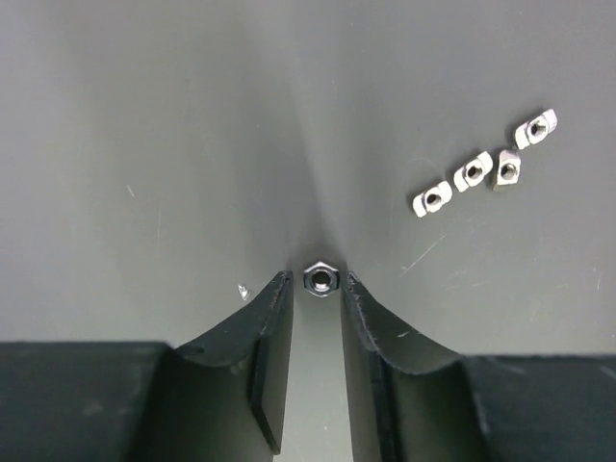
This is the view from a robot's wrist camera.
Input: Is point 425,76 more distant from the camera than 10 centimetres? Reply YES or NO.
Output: YES.
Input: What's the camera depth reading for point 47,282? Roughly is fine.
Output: About 16 centimetres.
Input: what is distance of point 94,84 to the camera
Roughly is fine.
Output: About 13 centimetres.
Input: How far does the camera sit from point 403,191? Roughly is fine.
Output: About 14 centimetres.
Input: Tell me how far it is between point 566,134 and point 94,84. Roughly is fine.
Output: About 17 centimetres.
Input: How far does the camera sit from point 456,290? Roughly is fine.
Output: About 15 centimetres.
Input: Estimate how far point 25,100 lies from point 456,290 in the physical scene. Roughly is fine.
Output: About 18 centimetres.
